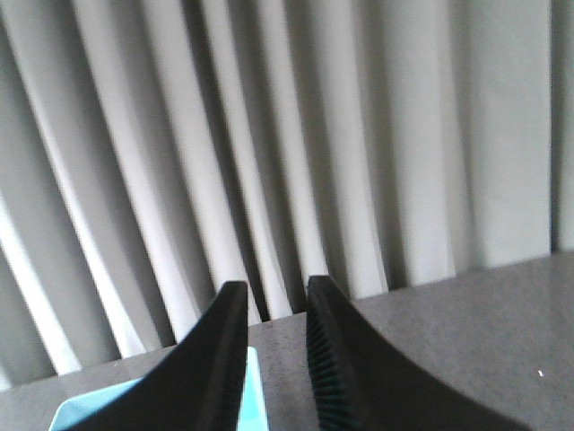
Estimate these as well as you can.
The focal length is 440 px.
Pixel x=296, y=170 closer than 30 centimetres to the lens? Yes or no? no
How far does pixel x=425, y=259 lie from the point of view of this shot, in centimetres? 76.5
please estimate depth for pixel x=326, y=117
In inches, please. 26.0
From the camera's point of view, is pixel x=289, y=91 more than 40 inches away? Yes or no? no
